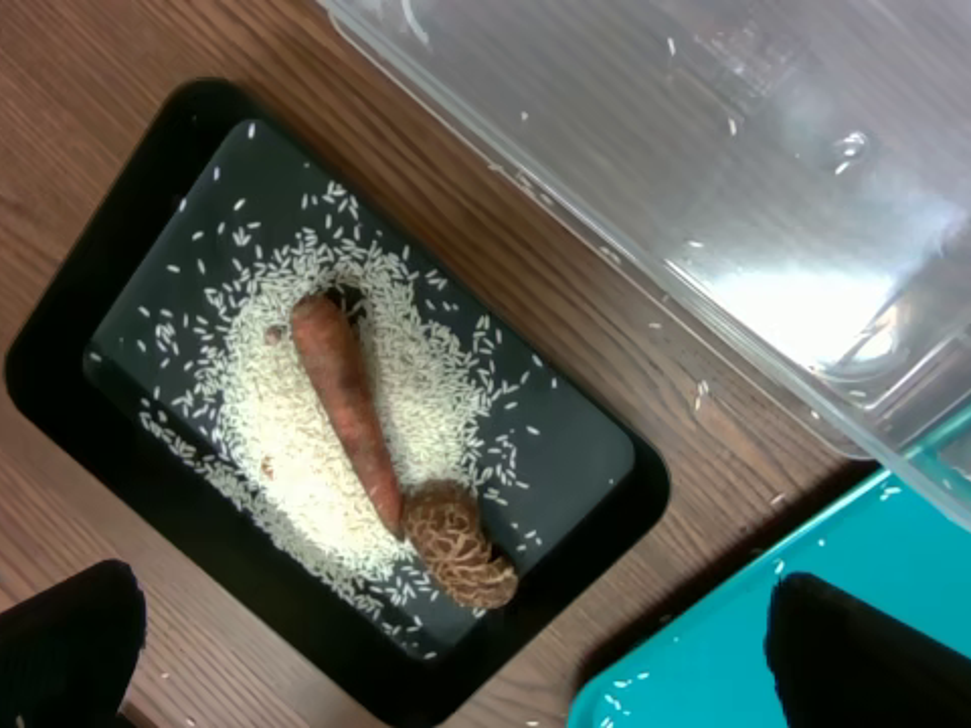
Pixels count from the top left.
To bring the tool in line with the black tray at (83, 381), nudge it left.
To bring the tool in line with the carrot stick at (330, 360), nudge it left.
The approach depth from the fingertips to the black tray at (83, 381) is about 23.6 centimetres.
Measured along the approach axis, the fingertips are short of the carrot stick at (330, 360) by 19.8 centimetres.
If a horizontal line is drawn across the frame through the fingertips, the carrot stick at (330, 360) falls above it.
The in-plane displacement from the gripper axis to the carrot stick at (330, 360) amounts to 5.7 centimetres to the left and 5.7 centimetres down.
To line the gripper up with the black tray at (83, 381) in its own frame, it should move 19.7 centimetres to the left and 8.7 centimetres down.
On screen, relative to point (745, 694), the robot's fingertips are higher.
